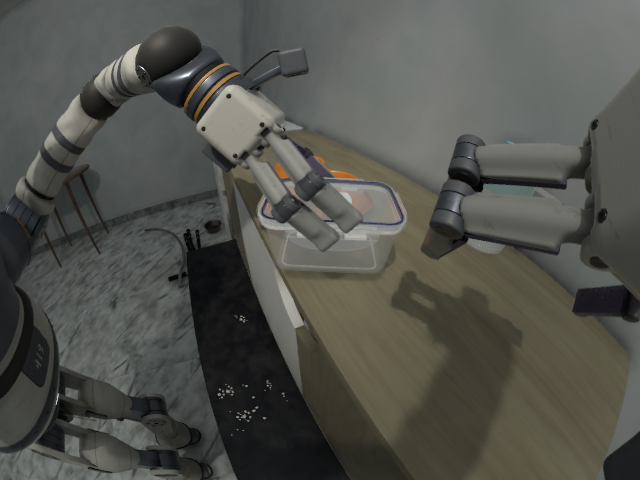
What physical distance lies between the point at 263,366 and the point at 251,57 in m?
2.072

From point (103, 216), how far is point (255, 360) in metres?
2.479

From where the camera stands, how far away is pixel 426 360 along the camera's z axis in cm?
20.7

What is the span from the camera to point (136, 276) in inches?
57.49

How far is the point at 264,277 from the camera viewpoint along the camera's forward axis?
1.599 feet

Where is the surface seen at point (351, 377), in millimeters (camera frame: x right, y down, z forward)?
(28, 122, 197)

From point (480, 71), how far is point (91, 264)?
2628 millimetres

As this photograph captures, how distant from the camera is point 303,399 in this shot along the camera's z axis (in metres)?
0.540

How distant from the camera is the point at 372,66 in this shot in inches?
22.10

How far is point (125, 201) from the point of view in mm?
1947

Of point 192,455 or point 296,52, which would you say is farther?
point 192,455

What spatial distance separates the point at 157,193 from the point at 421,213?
98.29 inches

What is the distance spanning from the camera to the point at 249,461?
0.394 m

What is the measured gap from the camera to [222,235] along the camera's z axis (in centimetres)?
188.7

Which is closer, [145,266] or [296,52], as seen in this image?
[296,52]

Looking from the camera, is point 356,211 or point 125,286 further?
point 125,286

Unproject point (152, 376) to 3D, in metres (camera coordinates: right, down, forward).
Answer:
(-0.841, 0.685, 0.917)

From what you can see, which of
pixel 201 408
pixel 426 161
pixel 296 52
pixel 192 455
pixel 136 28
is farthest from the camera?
pixel 136 28

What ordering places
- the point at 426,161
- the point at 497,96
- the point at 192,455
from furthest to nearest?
1. the point at 192,455
2. the point at 426,161
3. the point at 497,96

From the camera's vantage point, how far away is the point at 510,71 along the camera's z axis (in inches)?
10.39

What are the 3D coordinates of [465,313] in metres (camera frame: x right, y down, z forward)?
(0.172, 0.087, 0.250)

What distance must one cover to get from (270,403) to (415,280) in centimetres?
49.3

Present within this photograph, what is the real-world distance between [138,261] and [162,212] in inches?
30.40
